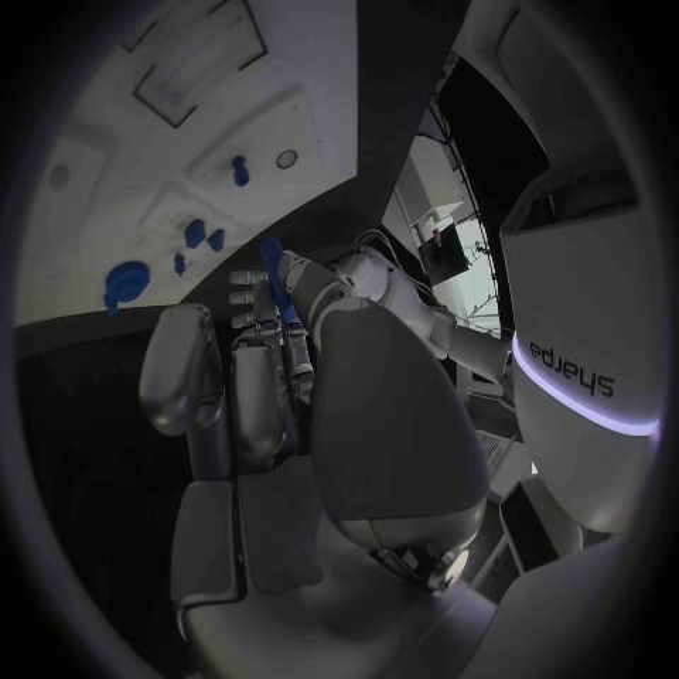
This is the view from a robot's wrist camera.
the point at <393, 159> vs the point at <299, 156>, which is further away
The more distant is the point at <393, 159>.
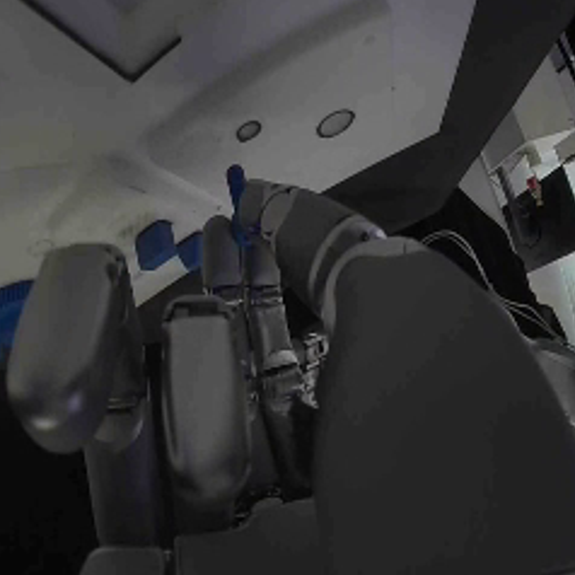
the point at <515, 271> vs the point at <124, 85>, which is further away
The more distant is the point at <515, 271>.
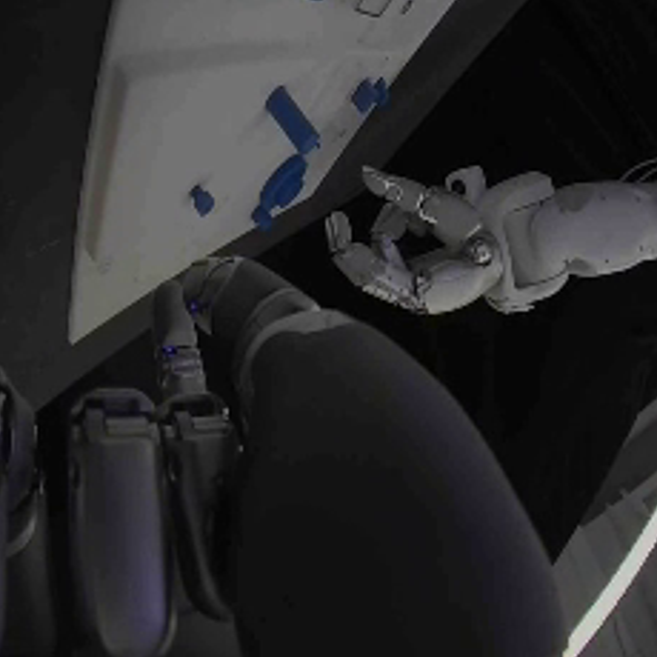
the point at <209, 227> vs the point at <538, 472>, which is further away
The more distant is the point at <538, 472>.
